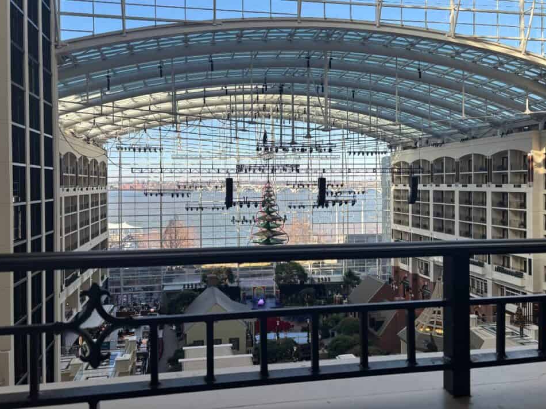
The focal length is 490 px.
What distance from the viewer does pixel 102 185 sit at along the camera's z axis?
23.9 m

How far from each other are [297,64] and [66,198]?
9142 mm

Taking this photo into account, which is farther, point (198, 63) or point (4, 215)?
point (198, 63)

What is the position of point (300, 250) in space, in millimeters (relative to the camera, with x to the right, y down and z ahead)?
(69, 116, 1241)

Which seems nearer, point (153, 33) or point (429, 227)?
point (153, 33)

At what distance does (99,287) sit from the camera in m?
1.09

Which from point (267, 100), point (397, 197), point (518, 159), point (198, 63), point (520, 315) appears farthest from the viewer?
point (397, 197)

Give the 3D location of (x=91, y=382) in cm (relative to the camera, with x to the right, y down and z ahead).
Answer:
(-48, 47, 129)

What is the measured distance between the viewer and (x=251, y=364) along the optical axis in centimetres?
160

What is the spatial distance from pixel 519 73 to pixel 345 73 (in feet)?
19.1

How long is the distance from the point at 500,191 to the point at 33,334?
2056 cm

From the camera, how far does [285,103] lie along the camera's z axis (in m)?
22.7

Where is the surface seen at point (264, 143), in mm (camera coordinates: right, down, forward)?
(-271, -1923, 15373)

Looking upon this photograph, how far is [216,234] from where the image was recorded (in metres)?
26.4

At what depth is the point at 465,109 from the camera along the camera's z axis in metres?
19.3

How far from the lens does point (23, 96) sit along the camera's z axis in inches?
282

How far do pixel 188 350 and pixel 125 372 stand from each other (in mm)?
3794

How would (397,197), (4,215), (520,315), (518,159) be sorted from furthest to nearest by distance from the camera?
1. (397,197)
2. (518,159)
3. (4,215)
4. (520,315)

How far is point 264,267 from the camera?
13.9m

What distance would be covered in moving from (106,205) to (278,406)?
2499 centimetres

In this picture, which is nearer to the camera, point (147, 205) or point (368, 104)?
point (368, 104)

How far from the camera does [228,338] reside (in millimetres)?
2074

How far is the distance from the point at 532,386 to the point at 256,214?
2383 cm
